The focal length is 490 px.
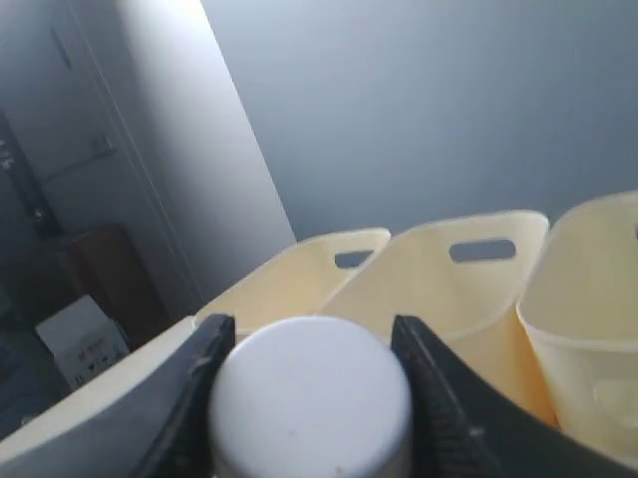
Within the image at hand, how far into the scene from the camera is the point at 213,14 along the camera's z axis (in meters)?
1.137

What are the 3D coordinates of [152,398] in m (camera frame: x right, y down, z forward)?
(-0.025, 0.028, 0.076)

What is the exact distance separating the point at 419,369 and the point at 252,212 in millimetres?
1339

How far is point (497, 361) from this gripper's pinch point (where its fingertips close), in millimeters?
269

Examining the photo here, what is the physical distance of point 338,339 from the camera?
0.330ft

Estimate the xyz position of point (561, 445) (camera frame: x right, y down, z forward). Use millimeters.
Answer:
(32, 30, 65)

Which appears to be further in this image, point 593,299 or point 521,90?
point 521,90

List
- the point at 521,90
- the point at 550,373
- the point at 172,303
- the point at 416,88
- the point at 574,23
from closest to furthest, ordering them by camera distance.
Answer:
the point at 550,373, the point at 574,23, the point at 521,90, the point at 416,88, the point at 172,303

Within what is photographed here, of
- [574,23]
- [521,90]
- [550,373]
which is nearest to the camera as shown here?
[550,373]

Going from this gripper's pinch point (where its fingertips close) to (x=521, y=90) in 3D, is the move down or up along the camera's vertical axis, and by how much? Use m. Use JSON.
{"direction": "up", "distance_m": 0.234}

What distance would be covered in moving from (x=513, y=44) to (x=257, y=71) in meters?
0.571

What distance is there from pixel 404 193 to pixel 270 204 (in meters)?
0.460

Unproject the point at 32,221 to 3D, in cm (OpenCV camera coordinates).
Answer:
(-139.2, 1.8, 242.4)

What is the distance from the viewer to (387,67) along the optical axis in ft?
2.976

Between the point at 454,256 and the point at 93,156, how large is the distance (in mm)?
1706

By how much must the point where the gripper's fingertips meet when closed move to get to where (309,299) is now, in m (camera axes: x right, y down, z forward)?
(-0.010, 0.086, 0.587)

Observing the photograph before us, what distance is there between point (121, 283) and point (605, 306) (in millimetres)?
1802

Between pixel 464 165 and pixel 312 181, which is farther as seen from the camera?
pixel 312 181

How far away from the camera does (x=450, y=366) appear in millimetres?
86

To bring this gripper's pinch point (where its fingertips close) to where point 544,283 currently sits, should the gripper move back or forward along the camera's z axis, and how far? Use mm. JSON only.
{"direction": "forward", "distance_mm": 273}

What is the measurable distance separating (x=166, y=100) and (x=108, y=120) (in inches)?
15.72

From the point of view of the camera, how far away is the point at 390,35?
2.881ft

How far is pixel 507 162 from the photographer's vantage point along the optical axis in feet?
2.756

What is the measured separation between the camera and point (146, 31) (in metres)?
1.410

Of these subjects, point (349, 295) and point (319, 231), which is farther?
point (319, 231)

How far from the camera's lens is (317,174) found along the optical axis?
1133 millimetres

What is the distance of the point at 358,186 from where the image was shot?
3.505 ft
